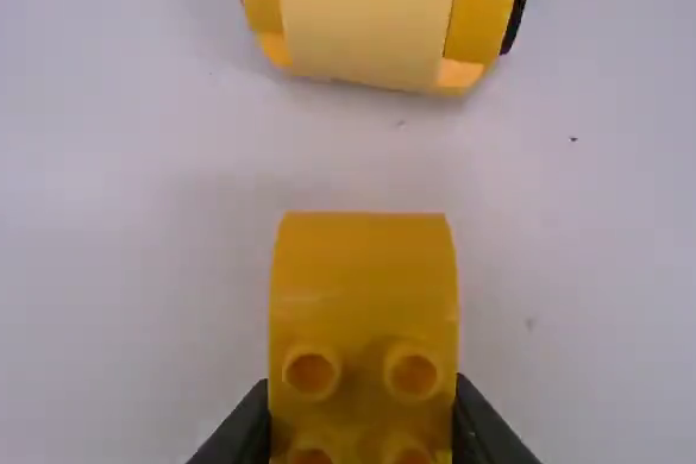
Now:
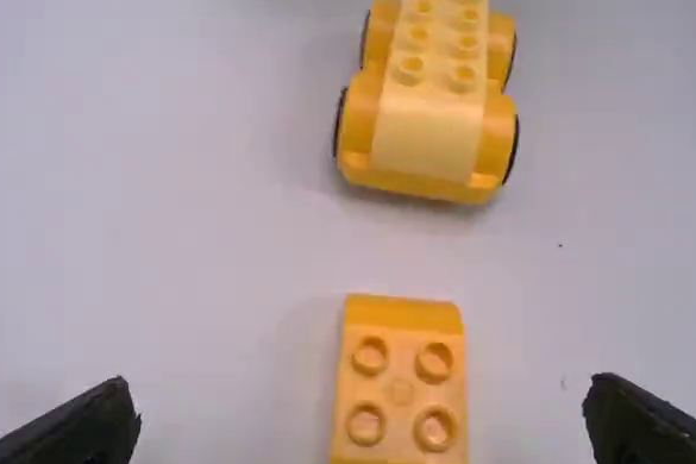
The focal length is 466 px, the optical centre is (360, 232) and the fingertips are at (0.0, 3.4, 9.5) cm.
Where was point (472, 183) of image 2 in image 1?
[446, 80]
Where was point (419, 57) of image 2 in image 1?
out of view
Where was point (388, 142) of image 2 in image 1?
[304, 22]
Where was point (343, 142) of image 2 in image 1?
[247, 14]
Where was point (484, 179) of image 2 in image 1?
[464, 69]
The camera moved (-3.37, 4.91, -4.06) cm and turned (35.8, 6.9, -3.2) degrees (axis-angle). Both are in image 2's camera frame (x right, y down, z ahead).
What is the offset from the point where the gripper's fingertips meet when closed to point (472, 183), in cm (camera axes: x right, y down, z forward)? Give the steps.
In image 1: (446, 80)
Lens distortion: small
Corrected for the turn = (446, 80) rotated by (-35.8, -6.9, 3.2) degrees = (387, 385)
Shift in y = 385 - 183 = 202 px
Pixels from centre = 385 - 232 = 153 px
Depth = (focal length * move down - pixels from centre * move ahead) / shift = (466 * 4.91 - 153 * (-4.06)) / 202 = (2288.06 - (-621.18)) / 202 = 2909.24 / 202 = 14.4 cm
Right of the camera = (x - centre x) * depth / focal length = (472 - 360) * 14.4 / 466 = 3.5 cm
Down from the camera = (y - centre y) * depth / focal length = (183 - 232) * 14.4 / 466 = -1.5 cm
Offset = (right, down, depth) - fingertips = (3.5, -1.5, 14.4) - (0.0, 3.4, 9.5) = (3.5, -4.9, 4.9) cm
Between the fingers? no
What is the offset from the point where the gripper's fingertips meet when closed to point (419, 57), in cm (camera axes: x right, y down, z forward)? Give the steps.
In image 1: out of view, so can't triangulate
Estimated depth ~ 15.2 cm
Right of the camera = (x - centre x) * depth / focal length = (419 - 360) * 15.2 / 466 = 1.9 cm
Down from the camera = (y - centre y) * depth / focal length = (57 - 232) * 15.2 / 466 = -5.7 cm
Offset = (right, down, depth) - fingertips = (1.9, -5.7, 15.2) - (0.0, 3.4, 9.5) = (1.9, -9.1, 5.7) cm
Between the fingers? no
